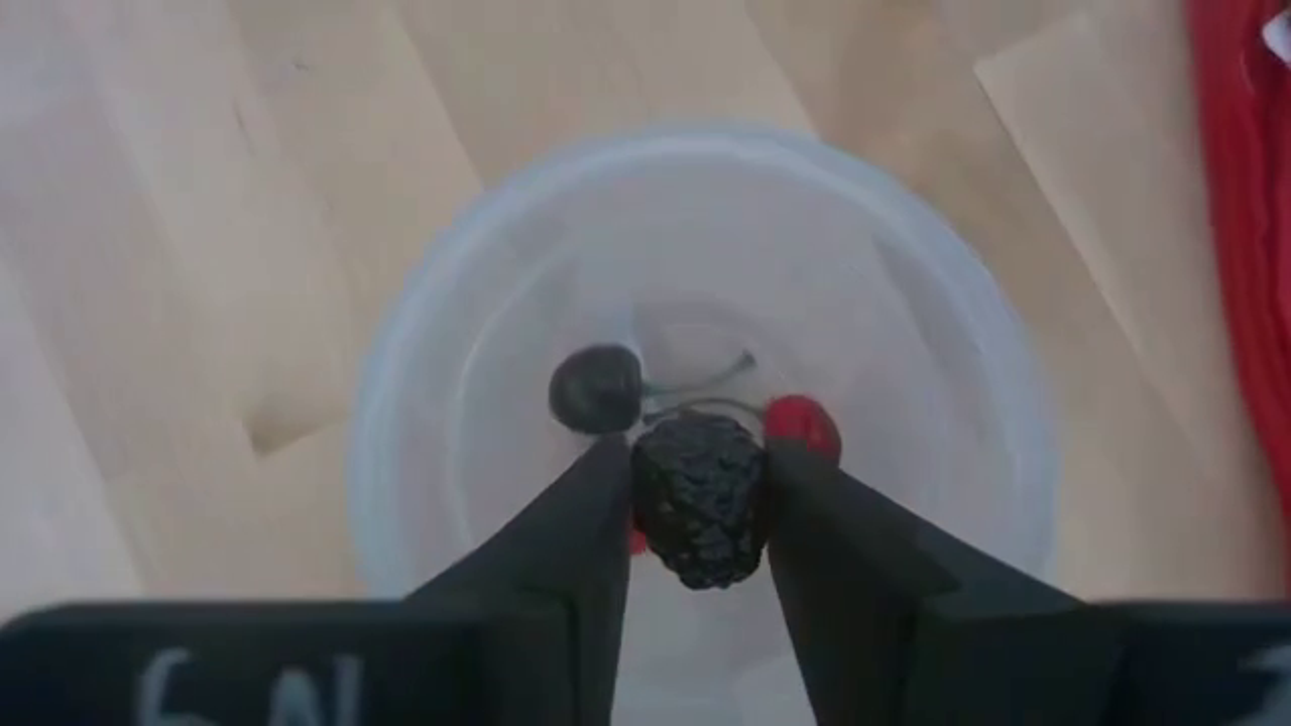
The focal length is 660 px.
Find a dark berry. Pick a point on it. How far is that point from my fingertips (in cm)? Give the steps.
Where the fingertips would meet: pixel (709, 471), depth ≈ 10.9 cm
Dark berry: pixel (696, 454), depth ≈ 9.8 cm
Ahead = object depth - fingertip depth = 9.8 - 10.9 = -1.1 cm
Right of the fingertips ≈ -0.3 cm
Down from the fingertips ≈ -0.4 cm
Total distance = √(ahead² + right² + down²) = √((-1.1)² + (-0.3)² + (-0.4)²) = 1.2 cm
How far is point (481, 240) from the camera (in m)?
0.185
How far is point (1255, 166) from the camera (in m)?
0.162
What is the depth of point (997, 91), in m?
0.183
